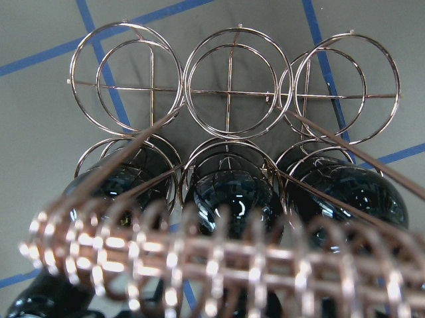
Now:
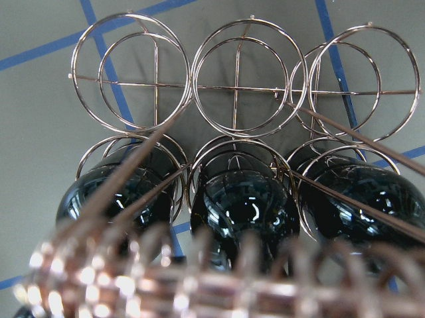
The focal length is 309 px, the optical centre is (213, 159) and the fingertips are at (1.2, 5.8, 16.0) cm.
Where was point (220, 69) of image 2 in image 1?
[213, 74]
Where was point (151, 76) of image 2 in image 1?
[147, 81]
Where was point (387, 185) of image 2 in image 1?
[366, 184]
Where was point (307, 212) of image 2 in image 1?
[293, 210]
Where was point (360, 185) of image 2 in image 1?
[341, 184]
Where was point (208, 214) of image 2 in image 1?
[198, 211]
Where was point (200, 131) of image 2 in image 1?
[195, 134]
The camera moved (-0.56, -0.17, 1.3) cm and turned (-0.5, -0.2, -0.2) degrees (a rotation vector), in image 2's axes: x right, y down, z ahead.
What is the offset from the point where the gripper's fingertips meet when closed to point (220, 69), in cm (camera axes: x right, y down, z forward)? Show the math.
Match in image 1: (213, 74)
Lens distortion: small
Without the rotation = (213, 74) rotated by (0.5, 0.2, 0.2) degrees = (214, 71)
Shift in x = 214 - 220 = -6 px, too small to triangulate
Estimated depth: about 33.6 cm
Right of the camera = (x - centre x) * depth / focal length = (220 - 213) * 33.6 / 309 = 0.8 cm
Down from the camera = (y - centre y) * depth / focal length = (69 - 159) * 33.6 / 309 = -9.8 cm
From the fingertips = (right, down, depth) - fingertips = (0.8, -9.8, 33.6) - (1.2, 5.8, 16.0) = (-0.4, -15.6, 17.6) cm
Between the fingers? no
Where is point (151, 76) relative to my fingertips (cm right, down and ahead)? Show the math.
Match in image 1: (147, 81)
Lens distortion: small
Without the rotation = (147, 81) rotated by (0.5, 0.2, 0.2) degrees = (148, 78)
Shift in x = 148 - 151 = -3 px, too small to triangulate
Estimated depth: about 33.7 cm
Right of the camera = (x - centre x) * depth / focal length = (151 - 213) * 33.7 / 309 = -6.8 cm
Down from the camera = (y - centre y) * depth / focal length = (76 - 159) * 33.7 / 309 = -9.1 cm
From the fingertips = (right, down, depth) - fingertips = (-6.8, -9.1, 33.7) - (1.2, 5.8, 16.0) = (-8.0, -14.9, 17.7) cm
Between the fingers? no
